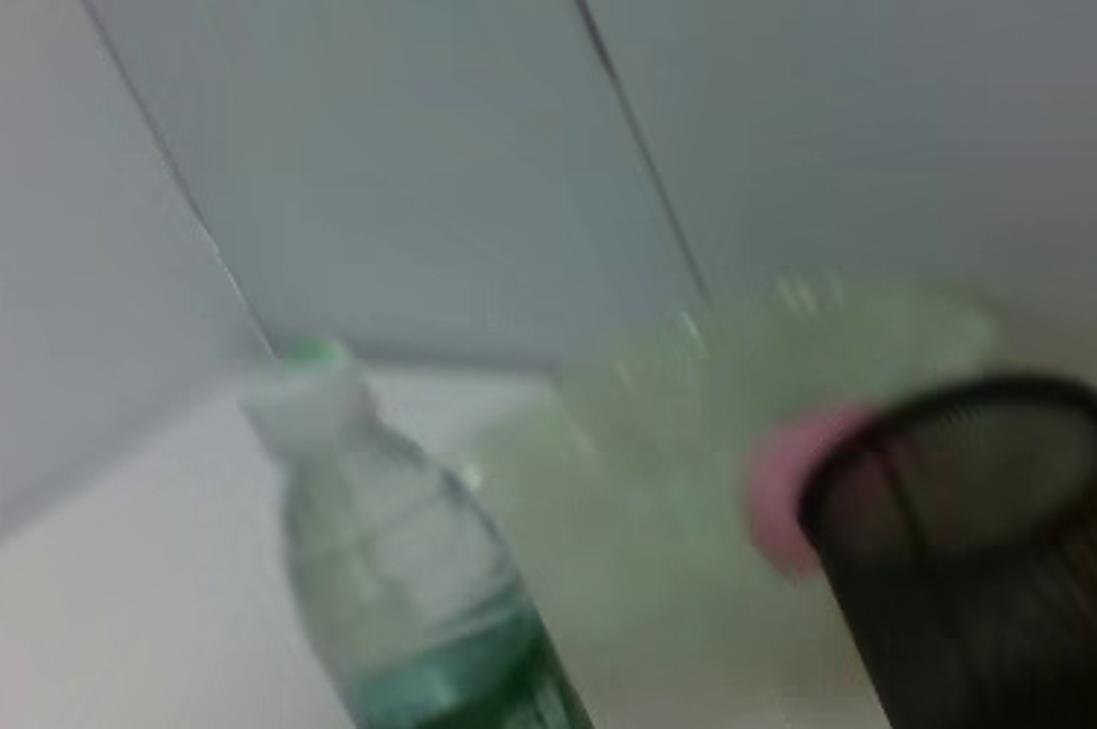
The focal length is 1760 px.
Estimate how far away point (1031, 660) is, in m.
0.42
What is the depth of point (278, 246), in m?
0.98
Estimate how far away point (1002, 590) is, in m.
0.41
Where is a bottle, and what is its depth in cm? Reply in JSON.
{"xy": [430, 640], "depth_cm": 46.5}
